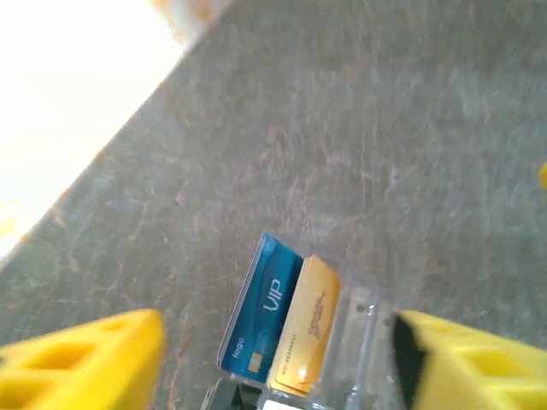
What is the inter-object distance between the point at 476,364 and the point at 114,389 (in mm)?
78

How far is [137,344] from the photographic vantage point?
8.3cm

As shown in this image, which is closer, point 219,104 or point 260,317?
point 260,317

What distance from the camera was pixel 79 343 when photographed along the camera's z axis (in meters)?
0.07

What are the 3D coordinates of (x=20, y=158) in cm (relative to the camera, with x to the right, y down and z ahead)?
(-28.7, -5.5, 38.4)

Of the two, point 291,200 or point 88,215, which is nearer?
point 291,200

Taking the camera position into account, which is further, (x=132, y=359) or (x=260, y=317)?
(x=260, y=317)

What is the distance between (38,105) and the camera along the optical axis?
15.04 inches

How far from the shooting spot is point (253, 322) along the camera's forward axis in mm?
212

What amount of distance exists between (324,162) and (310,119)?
7.1 centimetres

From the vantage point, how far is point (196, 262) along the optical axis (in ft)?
1.16

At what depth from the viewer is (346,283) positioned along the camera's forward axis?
0.32 metres

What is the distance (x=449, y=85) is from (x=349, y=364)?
0.35 m

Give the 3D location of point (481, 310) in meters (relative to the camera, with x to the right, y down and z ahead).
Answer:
(0.183, 0.090, 0.286)

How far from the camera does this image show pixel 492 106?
389 mm

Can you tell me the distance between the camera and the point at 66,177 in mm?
437

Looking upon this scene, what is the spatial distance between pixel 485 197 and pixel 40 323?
18.81 inches

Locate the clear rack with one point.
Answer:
(363, 329)
